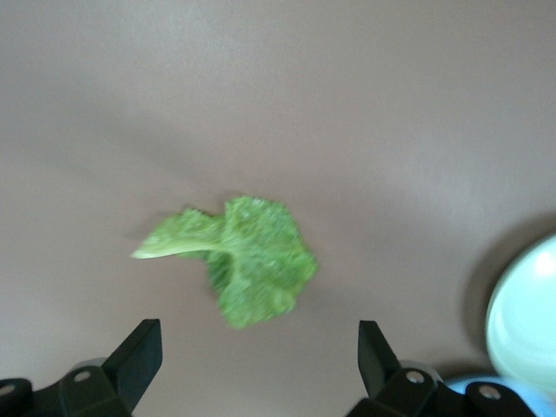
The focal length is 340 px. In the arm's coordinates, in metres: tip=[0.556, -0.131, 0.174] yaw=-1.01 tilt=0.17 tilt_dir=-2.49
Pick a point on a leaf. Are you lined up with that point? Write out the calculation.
Leaf: at (255, 254)
Where the gripper would land: (267, 232)
Gap right in the image ≈ -0.012 m
Gap up in the image ≈ -0.019 m
Image right, in the arm's axes = (cos(yaw), sin(yaw)) = (cos(-1.01), sin(-1.01)) = (0.532, -0.847)
Image up, in the arm's axes = (-sin(yaw), cos(yaw)) = (0.847, 0.532)
Move = gap right * image right + gap up * image up = -0.012 * (0.532, -0.847) + (-0.019) * (0.847, 0.532) = (-0.022, 0.000) m
Goal = tip + move = (0.556, -0.131) + (-0.022, 0.000) = (0.534, -0.131) m
Length of the move = sqrt((-0.022)^2 + 0.000^2) = 0.022 m
Lined up (within 0.02 m)? 0.022 >= 0.02, so no
